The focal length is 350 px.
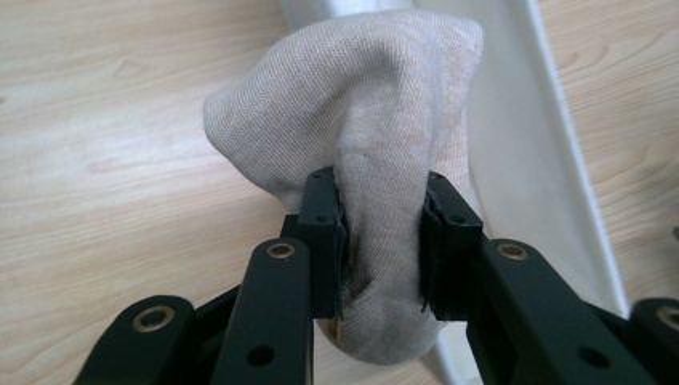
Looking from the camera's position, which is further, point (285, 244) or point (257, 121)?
point (257, 121)

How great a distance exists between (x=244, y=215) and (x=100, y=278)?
0.096 metres

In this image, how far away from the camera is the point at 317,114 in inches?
3.85

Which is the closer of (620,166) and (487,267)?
(487,267)

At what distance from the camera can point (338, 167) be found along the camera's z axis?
0.091 meters

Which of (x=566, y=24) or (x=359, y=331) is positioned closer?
(x=359, y=331)

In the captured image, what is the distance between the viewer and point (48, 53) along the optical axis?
0.701 ft

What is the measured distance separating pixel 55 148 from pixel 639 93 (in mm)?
467

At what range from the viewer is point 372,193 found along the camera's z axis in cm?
8.6

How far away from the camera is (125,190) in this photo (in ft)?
0.724

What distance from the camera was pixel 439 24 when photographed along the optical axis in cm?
9.5

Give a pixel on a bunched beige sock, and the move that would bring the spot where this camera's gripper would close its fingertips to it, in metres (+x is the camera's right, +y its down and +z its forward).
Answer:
(361,121), offset (-0.004, -0.026, -0.025)

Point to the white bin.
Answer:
(519,161)

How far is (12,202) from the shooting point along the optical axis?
0.208 meters

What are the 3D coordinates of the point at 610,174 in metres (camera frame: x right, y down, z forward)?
(0.241, -0.017, 0.306)

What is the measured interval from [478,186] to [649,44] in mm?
228

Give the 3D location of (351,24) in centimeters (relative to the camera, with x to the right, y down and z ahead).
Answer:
(0.3, -4.3, 8.9)

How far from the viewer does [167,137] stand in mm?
226

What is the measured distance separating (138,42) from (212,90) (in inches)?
2.14
